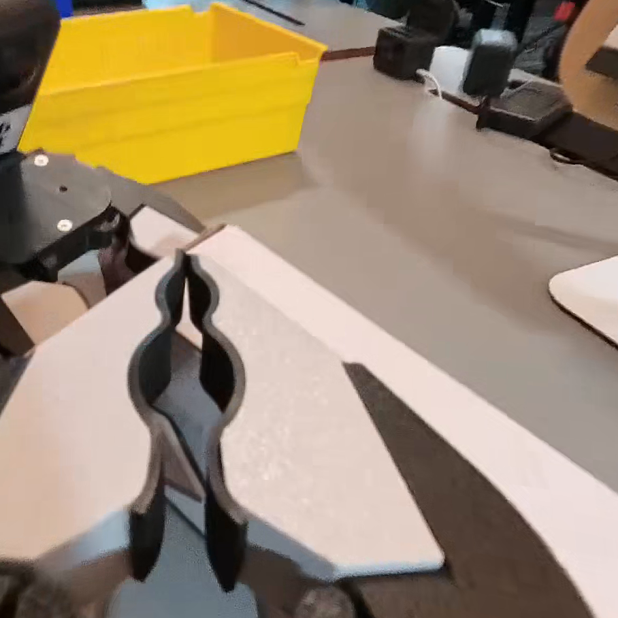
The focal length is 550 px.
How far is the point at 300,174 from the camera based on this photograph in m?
0.54

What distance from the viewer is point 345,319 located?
0.16 m

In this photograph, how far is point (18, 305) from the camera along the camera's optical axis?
183 millimetres

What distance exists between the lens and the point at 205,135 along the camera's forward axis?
0.48 m

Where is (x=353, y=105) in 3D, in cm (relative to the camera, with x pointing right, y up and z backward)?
(4.3, 25.1, -69.7)

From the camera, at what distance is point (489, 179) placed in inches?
22.49

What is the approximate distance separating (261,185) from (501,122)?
0.982 ft

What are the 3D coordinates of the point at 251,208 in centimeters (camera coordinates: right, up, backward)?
(-5.6, 8.9, -47.8)

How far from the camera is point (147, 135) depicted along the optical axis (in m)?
0.45

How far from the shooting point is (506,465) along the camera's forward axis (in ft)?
0.45

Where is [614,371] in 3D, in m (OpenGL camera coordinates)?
(0.174, -0.037, -0.380)

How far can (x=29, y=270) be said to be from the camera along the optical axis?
0.20 metres

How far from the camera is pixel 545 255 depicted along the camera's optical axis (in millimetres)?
475

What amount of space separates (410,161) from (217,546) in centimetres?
55.3

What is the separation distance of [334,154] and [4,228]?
43.1cm
